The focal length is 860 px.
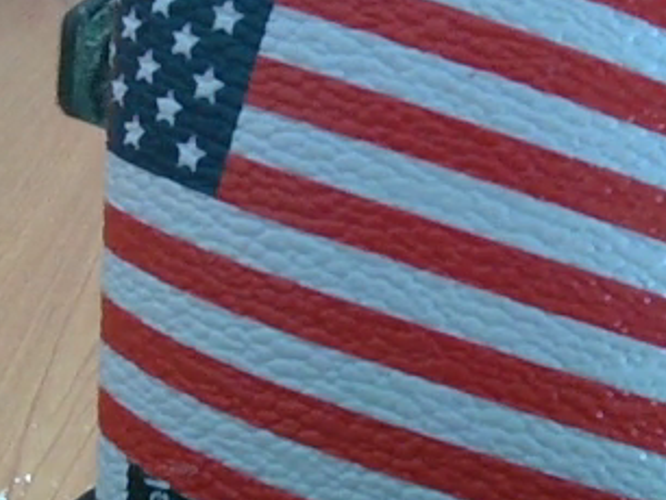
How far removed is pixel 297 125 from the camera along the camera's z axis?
0.068 m

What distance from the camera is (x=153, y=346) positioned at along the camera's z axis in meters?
0.073

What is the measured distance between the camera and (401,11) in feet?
0.217

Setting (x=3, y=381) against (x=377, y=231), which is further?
(x=3, y=381)

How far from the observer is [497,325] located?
67 millimetres

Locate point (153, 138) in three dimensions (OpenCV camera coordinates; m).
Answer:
(-0.015, -0.009, 0.071)

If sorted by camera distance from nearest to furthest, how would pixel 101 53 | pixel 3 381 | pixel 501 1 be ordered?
pixel 501 1
pixel 101 53
pixel 3 381

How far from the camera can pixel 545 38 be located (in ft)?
0.214

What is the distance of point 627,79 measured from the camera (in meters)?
0.065

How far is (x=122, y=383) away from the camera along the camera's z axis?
74mm

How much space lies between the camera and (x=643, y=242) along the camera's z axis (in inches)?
2.58

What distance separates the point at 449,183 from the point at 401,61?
0.034ft

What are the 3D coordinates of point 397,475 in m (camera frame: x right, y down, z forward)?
(0.005, 0.018, 0.069)

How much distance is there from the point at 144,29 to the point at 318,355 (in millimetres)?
30

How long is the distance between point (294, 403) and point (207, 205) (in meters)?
0.018

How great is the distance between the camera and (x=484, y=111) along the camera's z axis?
0.066 metres

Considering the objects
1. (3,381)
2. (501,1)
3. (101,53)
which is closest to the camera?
(501,1)

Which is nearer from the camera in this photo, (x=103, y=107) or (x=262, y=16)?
(x=262, y=16)

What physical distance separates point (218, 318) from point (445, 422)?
20 mm

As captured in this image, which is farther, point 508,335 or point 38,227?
point 38,227

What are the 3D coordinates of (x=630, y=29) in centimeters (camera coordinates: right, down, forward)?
(2.3, -1.7, 6.5)

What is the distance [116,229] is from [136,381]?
0.51 inches
